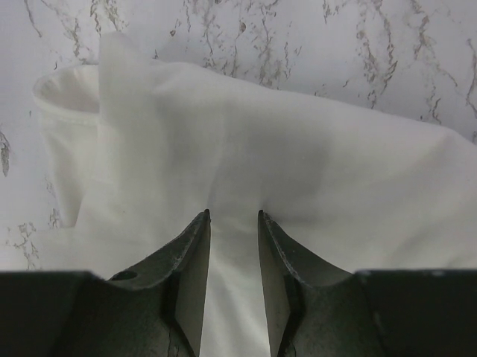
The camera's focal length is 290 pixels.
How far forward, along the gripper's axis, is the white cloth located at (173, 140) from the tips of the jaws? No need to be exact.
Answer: approximately 0.04 metres
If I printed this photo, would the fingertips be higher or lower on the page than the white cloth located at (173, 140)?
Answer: lower
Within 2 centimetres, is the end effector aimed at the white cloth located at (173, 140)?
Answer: no
